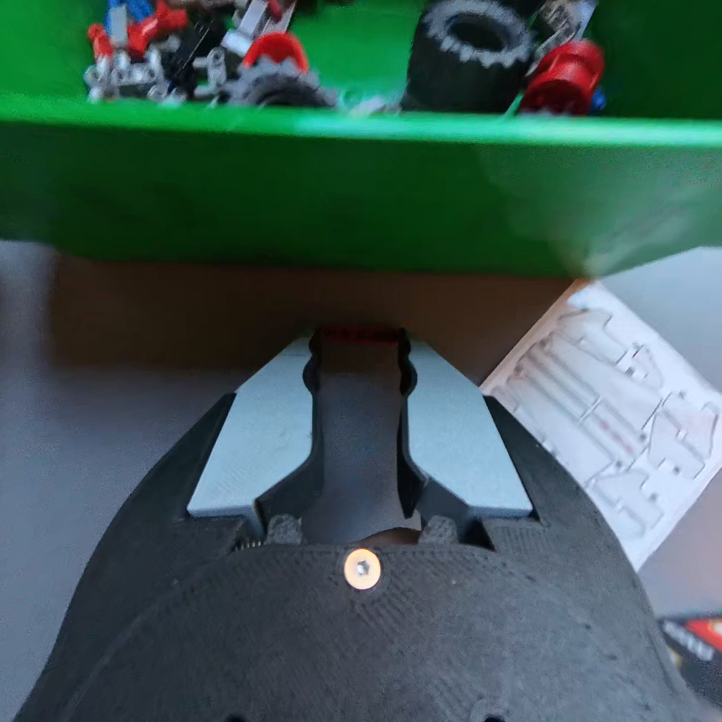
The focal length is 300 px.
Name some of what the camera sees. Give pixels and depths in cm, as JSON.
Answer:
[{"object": "red beam", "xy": [361, 335], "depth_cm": 15.3}]

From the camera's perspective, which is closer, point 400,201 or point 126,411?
point 400,201

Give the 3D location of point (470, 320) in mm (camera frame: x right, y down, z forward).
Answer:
(57, -21, 158)

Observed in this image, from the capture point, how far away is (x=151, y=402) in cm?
15.0

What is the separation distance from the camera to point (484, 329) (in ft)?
0.52

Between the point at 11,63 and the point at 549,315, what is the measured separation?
259 mm

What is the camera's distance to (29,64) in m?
0.13

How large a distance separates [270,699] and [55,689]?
30mm

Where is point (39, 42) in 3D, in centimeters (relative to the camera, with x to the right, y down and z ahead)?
(-13.8, -13.7, 13.0)

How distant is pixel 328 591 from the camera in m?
0.05

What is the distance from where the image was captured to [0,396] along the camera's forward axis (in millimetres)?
147

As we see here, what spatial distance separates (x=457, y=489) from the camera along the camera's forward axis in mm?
66

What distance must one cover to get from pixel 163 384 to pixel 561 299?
0.21m

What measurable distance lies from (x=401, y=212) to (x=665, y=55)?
151mm

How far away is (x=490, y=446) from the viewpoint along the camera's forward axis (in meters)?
0.08

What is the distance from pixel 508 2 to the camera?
0.14 metres

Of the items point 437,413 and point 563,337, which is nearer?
point 437,413

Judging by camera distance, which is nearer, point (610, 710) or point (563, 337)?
point (610, 710)
